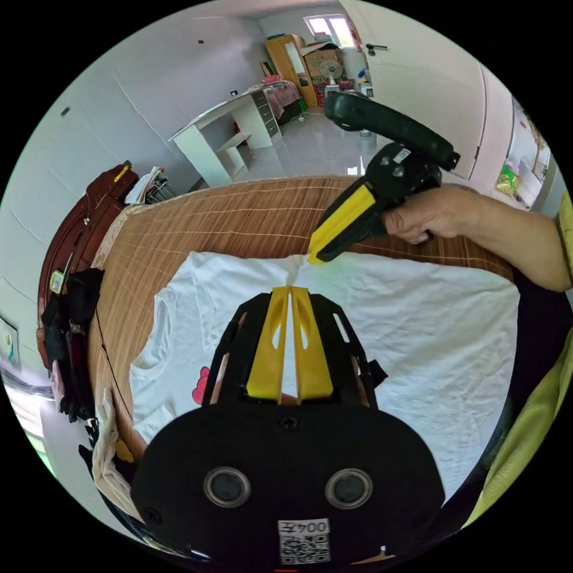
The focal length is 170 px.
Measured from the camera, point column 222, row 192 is 0.499 m away.
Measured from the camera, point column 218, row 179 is 1.649 m away.
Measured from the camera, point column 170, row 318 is 0.365 m away.
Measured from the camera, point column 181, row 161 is 1.549 m away.
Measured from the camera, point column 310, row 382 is 0.063 m away.
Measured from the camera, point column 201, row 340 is 0.312 m away.
